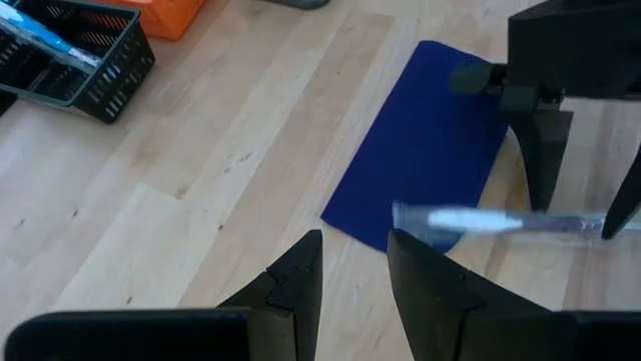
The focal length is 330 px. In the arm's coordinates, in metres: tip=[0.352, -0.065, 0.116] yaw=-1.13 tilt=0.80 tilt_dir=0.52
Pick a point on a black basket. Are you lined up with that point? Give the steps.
Black basket: pixel (101, 29)
Spot straight below the gripper: (353, 289)
Error right in the image ≈ -0.247 m
Error up in the image ≈ 0.256 m
Image right, in the arm's axes = (cos(yaw), sin(yaw)) = (cos(-1.13), sin(-1.13)) = (0.427, -0.904)
Image up, in the arm's axes = (-sin(yaw), cos(yaw)) = (0.904, 0.427)
Move = error right × image right + error up × image up = -0.247 × (0.427, -0.904) + 0.256 × (0.904, 0.427) = (0.126, 0.333) m
Target = tip + move = (0.352, -0.065) + (0.126, 0.333) = (0.478, 0.268) m
Length of the move = √(0.126² + 0.333²) = 0.356 m
Lined up (within 0.02 m)? 0.356 ≥ 0.02, so no
